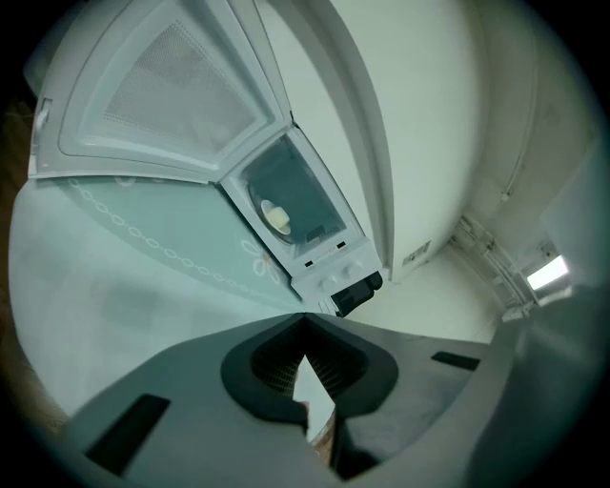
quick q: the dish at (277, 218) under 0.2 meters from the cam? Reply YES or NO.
NO
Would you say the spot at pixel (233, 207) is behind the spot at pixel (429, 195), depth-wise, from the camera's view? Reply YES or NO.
NO
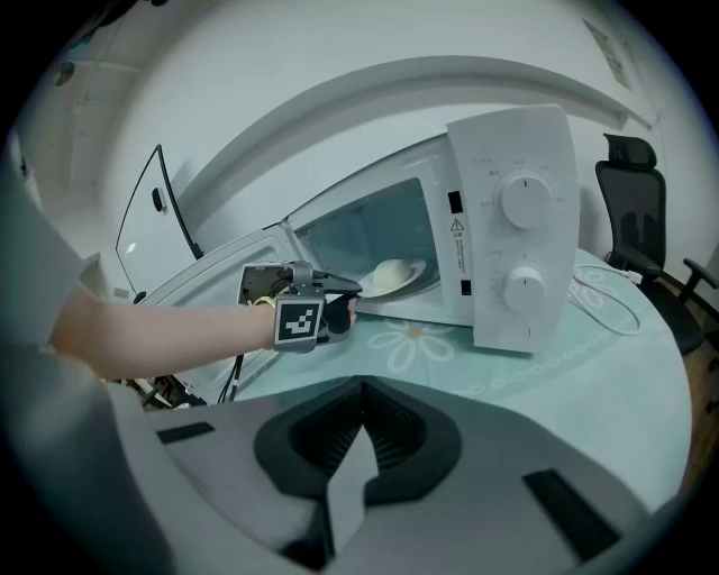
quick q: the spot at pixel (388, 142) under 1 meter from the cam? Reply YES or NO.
YES
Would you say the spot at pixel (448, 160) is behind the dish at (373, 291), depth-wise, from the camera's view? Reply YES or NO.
NO
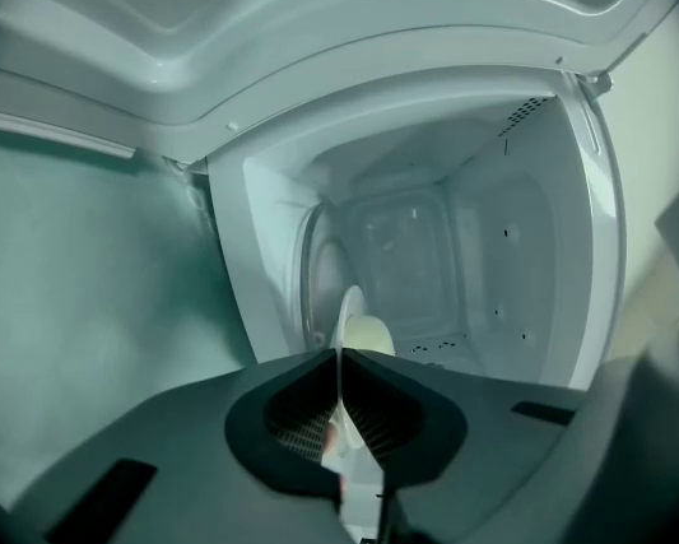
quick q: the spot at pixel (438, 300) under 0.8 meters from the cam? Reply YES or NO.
YES
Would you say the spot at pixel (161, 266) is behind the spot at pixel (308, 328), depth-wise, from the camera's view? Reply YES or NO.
NO
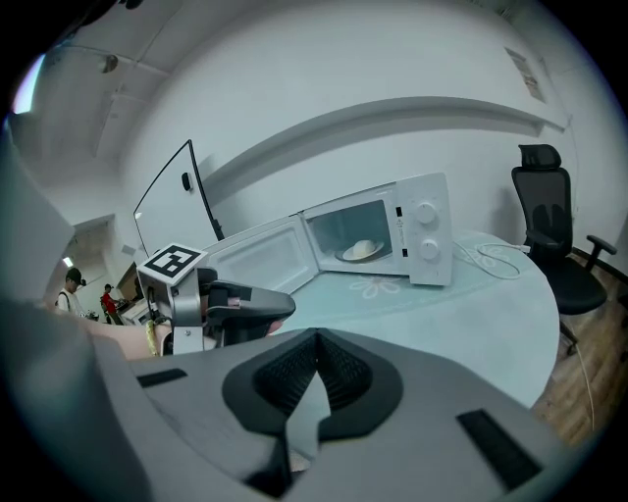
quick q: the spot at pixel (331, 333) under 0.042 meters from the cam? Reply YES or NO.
NO
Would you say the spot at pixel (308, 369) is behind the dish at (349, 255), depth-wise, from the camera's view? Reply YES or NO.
NO
